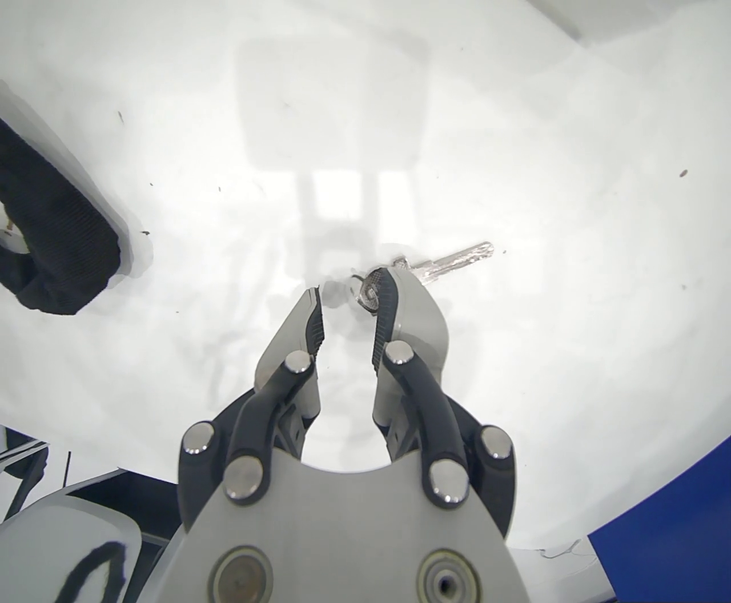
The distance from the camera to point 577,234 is 119 mm.
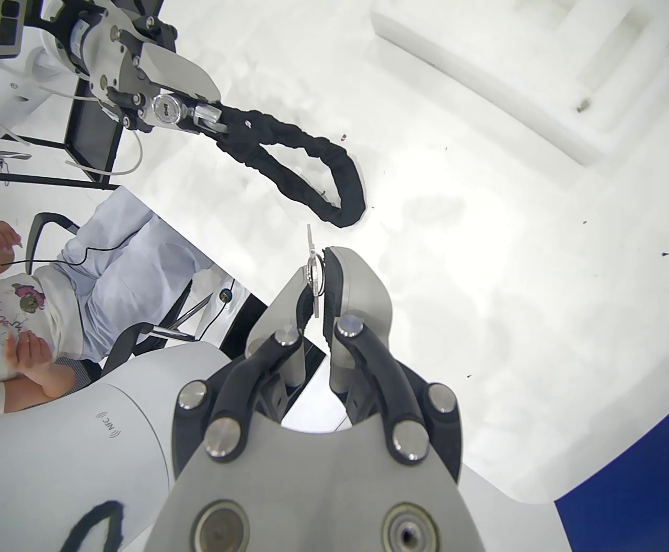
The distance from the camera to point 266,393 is 75 mm.
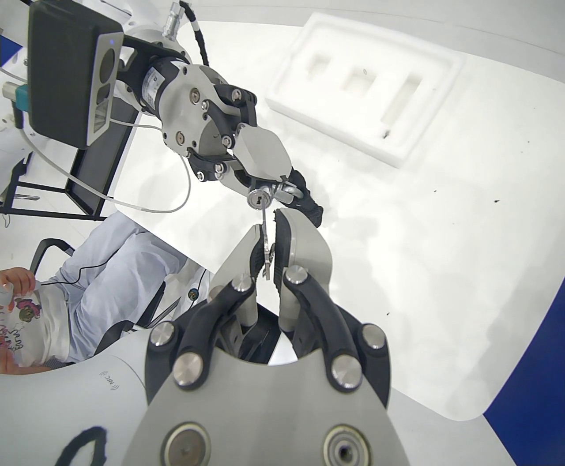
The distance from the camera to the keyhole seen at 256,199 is 165 mm.
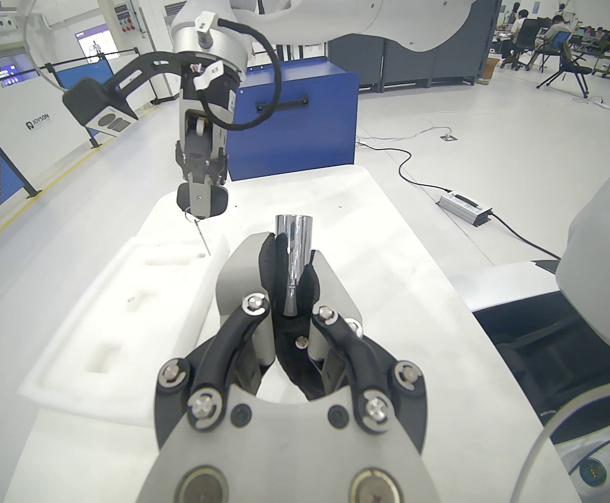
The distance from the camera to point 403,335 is 291 mm.
